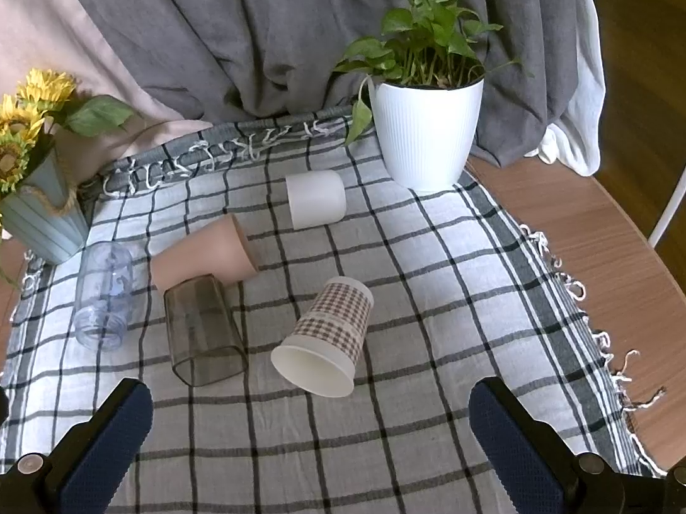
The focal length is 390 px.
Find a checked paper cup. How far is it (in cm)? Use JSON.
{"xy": [320, 353], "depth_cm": 29.6}
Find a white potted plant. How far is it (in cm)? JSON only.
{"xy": [424, 71], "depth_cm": 39.9}
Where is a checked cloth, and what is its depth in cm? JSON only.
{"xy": [264, 497], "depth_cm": 29.0}
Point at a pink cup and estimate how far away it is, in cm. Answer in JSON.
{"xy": [215, 250], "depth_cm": 39.4}
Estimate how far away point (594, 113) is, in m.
0.408
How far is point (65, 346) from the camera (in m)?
0.420
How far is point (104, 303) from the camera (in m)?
0.426
